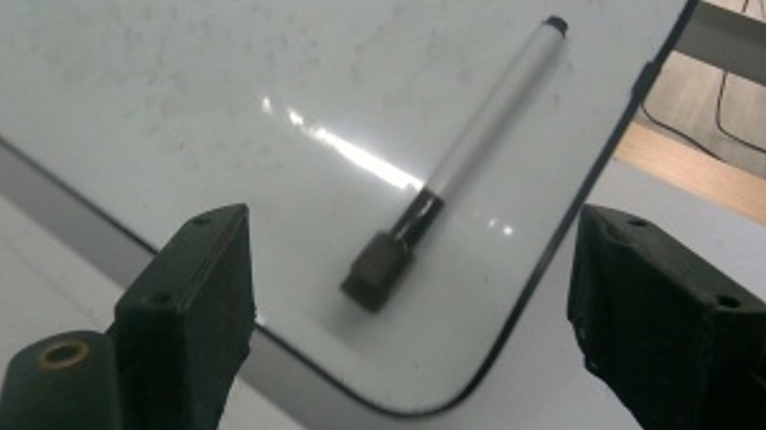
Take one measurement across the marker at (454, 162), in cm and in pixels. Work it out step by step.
True size: about 12.3 cm
Endpoints: (357, 299), (558, 18)
Apparent size = sqrt((558 - 357)^2 + (299 - 18)^2) = 345 px
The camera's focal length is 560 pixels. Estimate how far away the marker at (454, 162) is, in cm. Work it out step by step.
Distance = focal length * true size / apparent size = 560 * 12.3 / 345 = 20.0 cm
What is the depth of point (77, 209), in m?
0.27
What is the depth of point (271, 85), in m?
0.23
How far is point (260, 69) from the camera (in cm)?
22.8
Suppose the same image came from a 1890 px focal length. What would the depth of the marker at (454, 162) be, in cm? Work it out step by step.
Distance = focal length * true size / apparent size = 1890 * 12.3 / 345 = 67.4 cm
